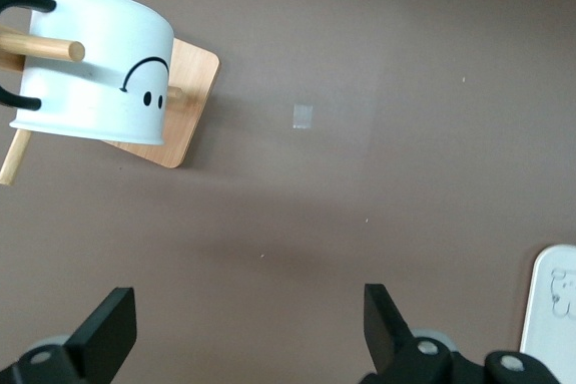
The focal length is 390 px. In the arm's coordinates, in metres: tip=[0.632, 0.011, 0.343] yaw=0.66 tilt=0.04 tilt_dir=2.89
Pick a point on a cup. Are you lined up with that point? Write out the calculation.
Cup: at (107, 97)
Spot straight below the gripper: (276, 180)
Gap right in the picture ≈ -0.092 m
Gap up in the picture ≈ 0.090 m
Picture right, in the arm's axes = (cos(yaw), sin(yaw)) = (cos(0.66), sin(0.66)) = (0.790, 0.613)
Picture up, in the arm's axes = (-sin(yaw), cos(yaw)) = (-0.613, 0.790)
Move = gap right × picture right + gap up × picture up = -0.092 × (0.790, 0.613) + 0.090 × (-0.613, 0.790) = (-0.128, 0.015) m
New position = tip + move = (0.632, 0.011) + (-0.128, 0.015) = (0.504, 0.026) m
Length of the move = √((-0.128)² + 0.015²) = 0.129 m
Lined up (within 0.02 m)? 0.129 ≥ 0.02, so no
